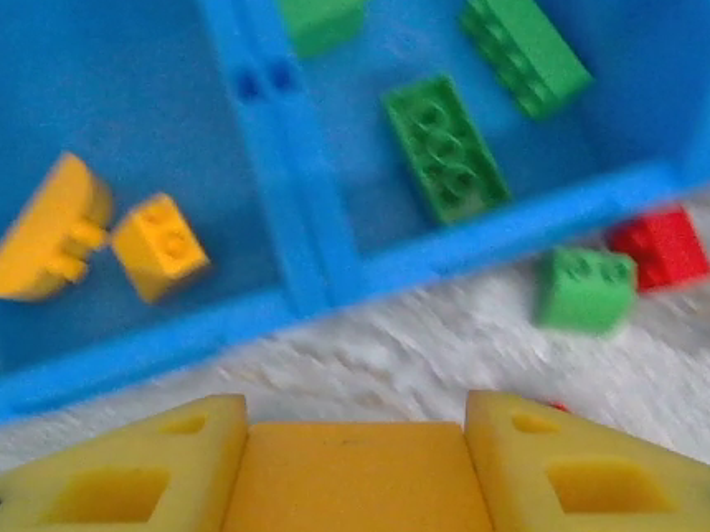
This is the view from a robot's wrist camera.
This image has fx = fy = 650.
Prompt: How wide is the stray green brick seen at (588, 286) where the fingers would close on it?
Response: 1.5 inches

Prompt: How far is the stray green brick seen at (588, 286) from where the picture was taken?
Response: 10.3 inches

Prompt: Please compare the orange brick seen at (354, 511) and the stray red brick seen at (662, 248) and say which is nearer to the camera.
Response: the orange brick

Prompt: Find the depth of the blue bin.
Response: 7.5 inches

